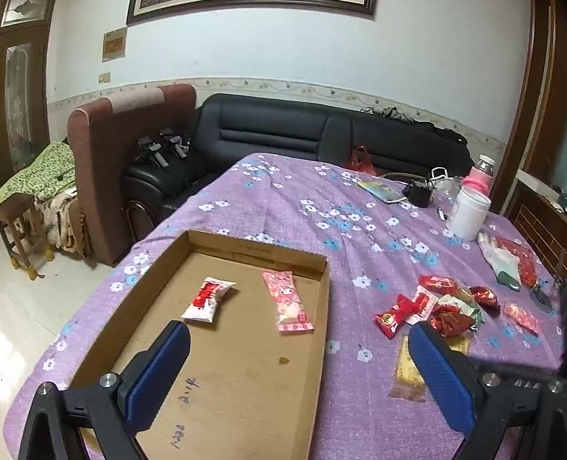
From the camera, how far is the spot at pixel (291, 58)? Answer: The spot at pixel (291, 58) sits about 149.3 cm away.
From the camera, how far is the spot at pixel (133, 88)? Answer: The spot at pixel (133, 88) sits about 173.2 cm away.
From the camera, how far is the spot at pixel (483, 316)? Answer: The spot at pixel (483, 316) sits about 31.2 cm away.
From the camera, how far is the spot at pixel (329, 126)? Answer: The spot at pixel (329, 126) sits about 145.7 cm away.
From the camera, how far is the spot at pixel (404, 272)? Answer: The spot at pixel (404, 272) sits about 38.9 cm away.
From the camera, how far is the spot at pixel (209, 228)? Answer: The spot at pixel (209, 228) sits about 43.1 cm away.
